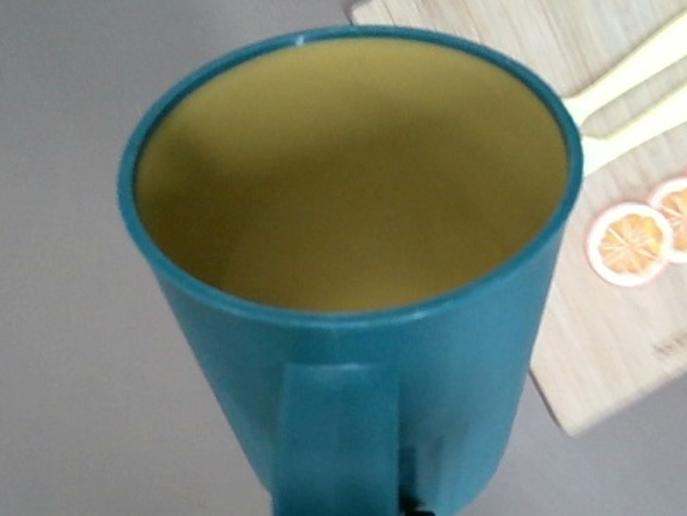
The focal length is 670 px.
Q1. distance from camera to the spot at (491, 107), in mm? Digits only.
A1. 129

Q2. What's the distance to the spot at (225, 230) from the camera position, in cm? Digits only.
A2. 15.2

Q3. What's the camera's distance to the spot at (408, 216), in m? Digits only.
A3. 0.159

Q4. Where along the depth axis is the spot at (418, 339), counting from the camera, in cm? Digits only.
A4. 9.3

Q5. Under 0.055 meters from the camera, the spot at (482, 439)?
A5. No.

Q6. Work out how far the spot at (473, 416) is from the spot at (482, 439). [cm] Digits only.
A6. 1.3

